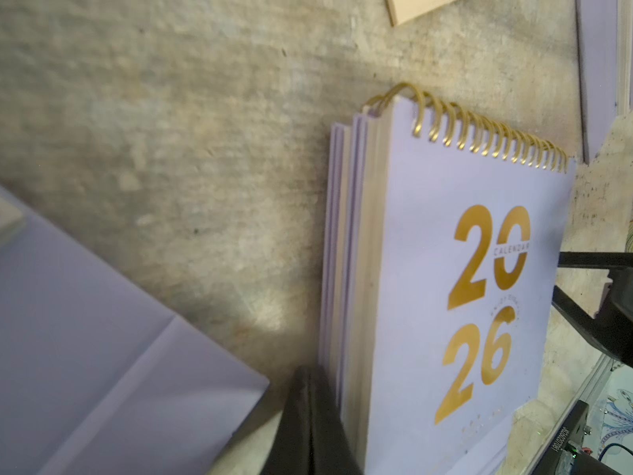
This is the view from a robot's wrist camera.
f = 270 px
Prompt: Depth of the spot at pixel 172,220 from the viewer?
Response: 3 inches.

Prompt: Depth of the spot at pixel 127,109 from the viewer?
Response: 2 inches.

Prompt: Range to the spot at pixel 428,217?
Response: 3 inches.

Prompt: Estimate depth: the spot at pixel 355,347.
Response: 3 inches.

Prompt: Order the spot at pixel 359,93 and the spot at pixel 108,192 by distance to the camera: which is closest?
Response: The spot at pixel 108,192.

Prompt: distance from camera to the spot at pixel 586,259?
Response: 7 inches.

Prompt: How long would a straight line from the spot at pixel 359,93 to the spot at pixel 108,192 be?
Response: 3 inches.

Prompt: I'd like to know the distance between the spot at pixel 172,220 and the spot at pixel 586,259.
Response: 10 inches.

